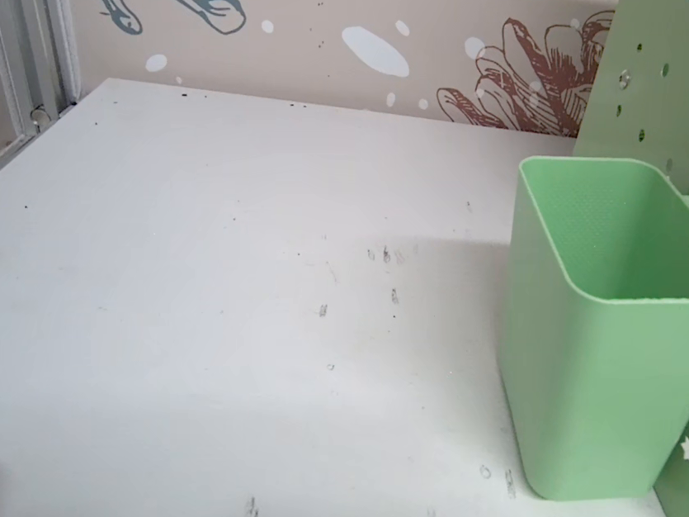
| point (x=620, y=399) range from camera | 17 cm |
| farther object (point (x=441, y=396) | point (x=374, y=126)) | point (x=374, y=126) |
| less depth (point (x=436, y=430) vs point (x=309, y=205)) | point (x=436, y=430) |
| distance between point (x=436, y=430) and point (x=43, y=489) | 14 cm |
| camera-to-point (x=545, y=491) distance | 20 cm |
